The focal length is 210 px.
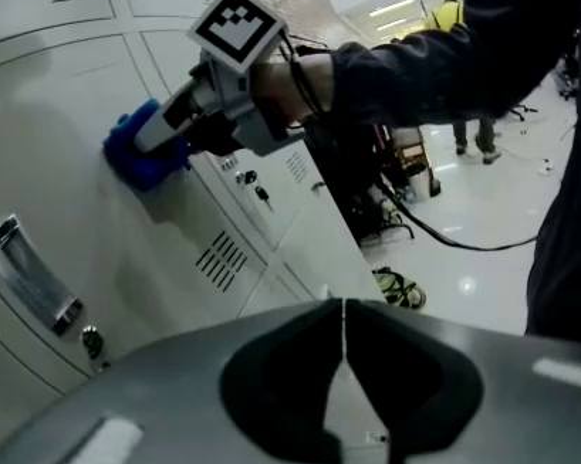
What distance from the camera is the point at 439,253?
107.0 cm

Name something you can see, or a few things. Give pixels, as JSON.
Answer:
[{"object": "cloth", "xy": [137, 165]}]

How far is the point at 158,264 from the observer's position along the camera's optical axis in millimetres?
236

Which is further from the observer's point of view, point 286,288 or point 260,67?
point 286,288

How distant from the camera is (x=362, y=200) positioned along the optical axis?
3.833 feet

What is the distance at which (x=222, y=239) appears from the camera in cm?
30.6

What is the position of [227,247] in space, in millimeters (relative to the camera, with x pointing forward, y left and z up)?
(311, 89, -23)

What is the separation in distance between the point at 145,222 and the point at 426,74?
35.1 cm

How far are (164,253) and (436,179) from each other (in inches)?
71.69

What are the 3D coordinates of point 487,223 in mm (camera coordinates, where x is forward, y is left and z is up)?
(978, -1209, 17)

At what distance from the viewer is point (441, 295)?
0.91 meters

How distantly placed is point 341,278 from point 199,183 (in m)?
0.41

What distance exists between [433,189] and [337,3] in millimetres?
3608

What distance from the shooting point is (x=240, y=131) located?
0.20 meters

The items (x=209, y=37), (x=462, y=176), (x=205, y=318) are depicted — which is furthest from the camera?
(x=462, y=176)

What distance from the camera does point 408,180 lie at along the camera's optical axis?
140.4cm

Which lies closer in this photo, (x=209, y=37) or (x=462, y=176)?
(x=209, y=37)

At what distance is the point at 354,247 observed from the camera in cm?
64.8
